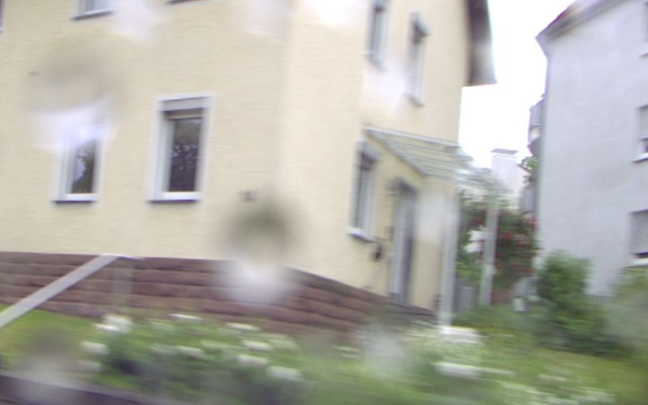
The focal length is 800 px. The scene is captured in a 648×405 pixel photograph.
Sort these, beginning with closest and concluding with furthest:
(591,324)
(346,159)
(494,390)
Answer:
1. (494,390)
2. (346,159)
3. (591,324)

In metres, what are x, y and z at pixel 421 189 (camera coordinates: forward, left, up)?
(16.41, -1.82, 0.20)

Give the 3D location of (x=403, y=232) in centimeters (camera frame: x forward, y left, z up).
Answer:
(1606, -149, -59)

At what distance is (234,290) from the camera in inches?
426

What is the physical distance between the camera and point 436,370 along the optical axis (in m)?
4.54

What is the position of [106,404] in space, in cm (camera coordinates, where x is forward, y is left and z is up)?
(452, 128, -114)

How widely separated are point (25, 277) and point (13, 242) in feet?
2.25

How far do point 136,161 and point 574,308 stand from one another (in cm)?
869

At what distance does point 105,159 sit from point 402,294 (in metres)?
6.54

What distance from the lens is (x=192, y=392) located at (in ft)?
15.8

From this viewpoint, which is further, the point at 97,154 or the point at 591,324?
the point at 591,324

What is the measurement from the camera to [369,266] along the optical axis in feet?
45.7

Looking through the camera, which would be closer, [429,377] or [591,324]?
[429,377]

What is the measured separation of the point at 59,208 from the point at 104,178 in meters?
0.97

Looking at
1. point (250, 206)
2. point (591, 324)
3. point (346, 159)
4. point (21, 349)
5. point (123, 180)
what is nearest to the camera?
point (21, 349)

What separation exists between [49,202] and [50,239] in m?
0.58

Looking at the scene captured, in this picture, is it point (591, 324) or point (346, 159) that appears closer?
point (346, 159)

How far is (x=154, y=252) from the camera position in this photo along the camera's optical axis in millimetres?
11509

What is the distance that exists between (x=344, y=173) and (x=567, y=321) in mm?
5578

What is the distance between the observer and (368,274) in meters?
13.9

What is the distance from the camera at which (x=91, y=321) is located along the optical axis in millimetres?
11154

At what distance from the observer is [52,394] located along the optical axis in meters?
4.66

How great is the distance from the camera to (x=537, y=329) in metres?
15.0
